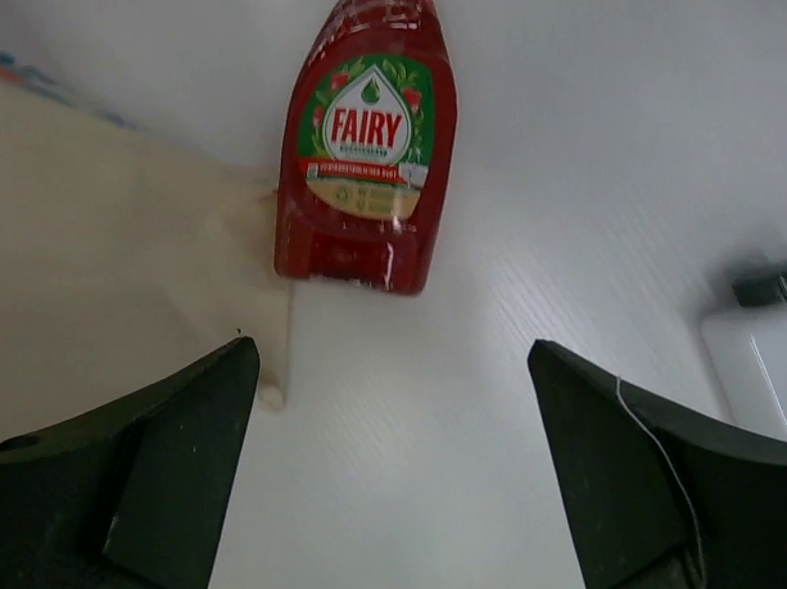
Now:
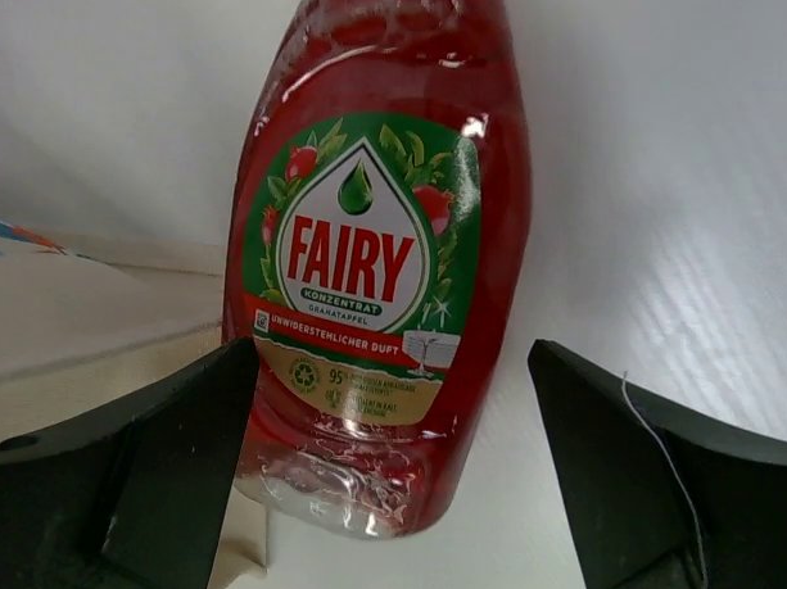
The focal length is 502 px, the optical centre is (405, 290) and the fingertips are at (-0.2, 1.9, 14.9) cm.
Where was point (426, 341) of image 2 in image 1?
[410, 170]
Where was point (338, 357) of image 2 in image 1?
[362, 182]
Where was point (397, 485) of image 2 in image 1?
[398, 257]
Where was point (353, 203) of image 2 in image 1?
[370, 98]
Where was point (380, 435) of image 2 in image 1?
[387, 227]
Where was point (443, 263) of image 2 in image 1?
[417, 127]
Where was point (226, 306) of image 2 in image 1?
[283, 171]
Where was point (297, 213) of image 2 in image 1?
[336, 107]
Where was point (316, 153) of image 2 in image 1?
[347, 75]
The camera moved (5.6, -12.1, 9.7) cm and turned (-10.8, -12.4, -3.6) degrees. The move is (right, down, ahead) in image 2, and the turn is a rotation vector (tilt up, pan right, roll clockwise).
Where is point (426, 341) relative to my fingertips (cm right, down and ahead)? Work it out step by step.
In image 1: (410, 170)
Lens distortion: small
Without the rotation = (410, 170) rotated by (10.8, 12.4, 3.6) degrees = (537, 63)
Parallax in y = 63 - 341 = -278 px
Pixels from centre = 63 - 290 = -227 px
Depth = (focal length * move down - pixels from centre * move ahead) / parallax = (502 * (-12.1) - (-227) * 9.7) / (-278) = (-6074.2 - (-2201.9)) / (-278) = -3872.3 / (-278) = 13.9 cm
Right of the camera = (x - centre x) * depth / focal length = (426 - 405) * 13.9 / 502 = 0.6 cm
Down from the camera = (y - centre y) * depth / focal length = (341 - 290) * 13.9 / 502 = 1.4 cm
Offset = (right, down, depth) - fingertips = (0.6, 1.4, 13.9) - (-0.2, 1.9, 14.9) = (0.8, -0.5, -1.0) cm
Is that point where the fingertips would close? maybe
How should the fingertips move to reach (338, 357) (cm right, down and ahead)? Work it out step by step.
In image 1: (362, 182)
Lens distortion: small
Without the rotation = (362, 182) rotated by (10.8, 12.4, 3.6) degrees = (483, 77)
Parallax in y = 77 - 357 = -280 px
Pixels from centre = 77 - 290 = -213 px
Depth = (focal length * move down - pixels from centre * move ahead) / parallax = (502 * (-12.1) - (-213) * 9.7) / (-280) = (-6074.2 - (-2066.1)) / (-280) = -4008.1 / (-280) = 14.3 cm
Right of the camera = (x - centre x) * depth / focal length = (338 - 405) * 14.3 / 502 = -1.9 cm
Down from the camera = (y - centre y) * depth / focal length = (357 - 290) * 14.3 / 502 = 1.9 cm
Offset = (right, down, depth) - fingertips = (-1.9, 1.9, 14.3) - (-0.2, 1.9, 14.9) = (-1.7, 0.0, -0.6) cm
Is that point where the fingertips would close? yes
